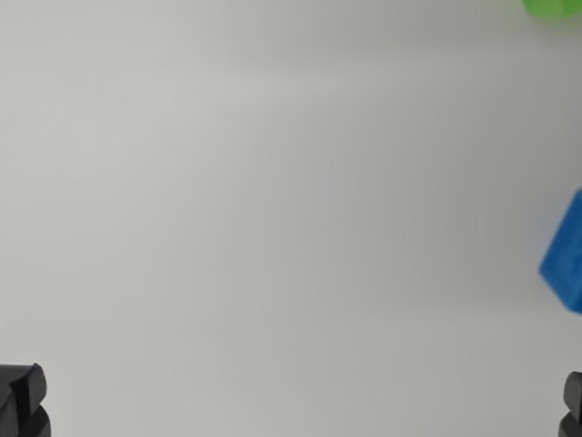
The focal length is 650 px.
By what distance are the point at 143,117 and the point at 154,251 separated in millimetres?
78

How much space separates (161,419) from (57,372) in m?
0.071

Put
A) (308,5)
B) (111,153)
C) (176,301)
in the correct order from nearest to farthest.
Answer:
(308,5) → (111,153) → (176,301)

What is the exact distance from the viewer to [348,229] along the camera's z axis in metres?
0.375

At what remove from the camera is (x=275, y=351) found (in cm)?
40.2

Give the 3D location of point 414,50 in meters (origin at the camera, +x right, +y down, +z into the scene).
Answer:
(0.065, -0.089, 0.342)

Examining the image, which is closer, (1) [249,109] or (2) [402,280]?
(1) [249,109]

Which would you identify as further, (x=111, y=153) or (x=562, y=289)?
(x=111, y=153)

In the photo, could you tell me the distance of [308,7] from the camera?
338 mm

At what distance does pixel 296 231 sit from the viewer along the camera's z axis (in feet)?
1.236

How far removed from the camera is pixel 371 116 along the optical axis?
35.4cm

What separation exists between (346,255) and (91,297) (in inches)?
6.09

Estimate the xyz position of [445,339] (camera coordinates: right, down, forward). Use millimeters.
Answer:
(94, 74, 393)

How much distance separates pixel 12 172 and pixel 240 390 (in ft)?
0.613

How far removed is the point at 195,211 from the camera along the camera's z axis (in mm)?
377

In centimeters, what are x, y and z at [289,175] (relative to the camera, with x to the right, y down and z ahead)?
(-0.1, -2.4, 36.7)

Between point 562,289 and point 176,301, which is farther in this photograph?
point 176,301

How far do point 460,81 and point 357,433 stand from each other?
228 millimetres

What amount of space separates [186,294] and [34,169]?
11.2 centimetres

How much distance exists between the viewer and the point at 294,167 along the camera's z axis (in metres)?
0.365

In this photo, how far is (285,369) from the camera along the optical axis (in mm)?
405

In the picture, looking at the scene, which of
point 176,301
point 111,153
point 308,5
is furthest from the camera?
point 176,301

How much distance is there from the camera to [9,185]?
1.240 ft
